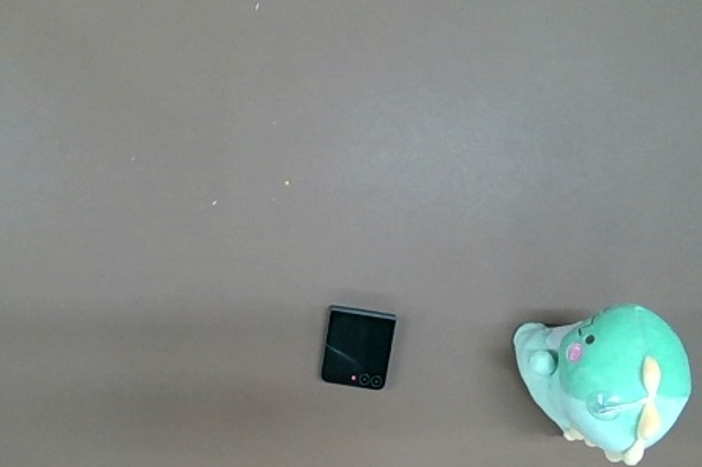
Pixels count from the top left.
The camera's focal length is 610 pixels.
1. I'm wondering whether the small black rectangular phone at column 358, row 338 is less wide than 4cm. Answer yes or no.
No
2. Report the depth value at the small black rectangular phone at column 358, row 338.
0.660m
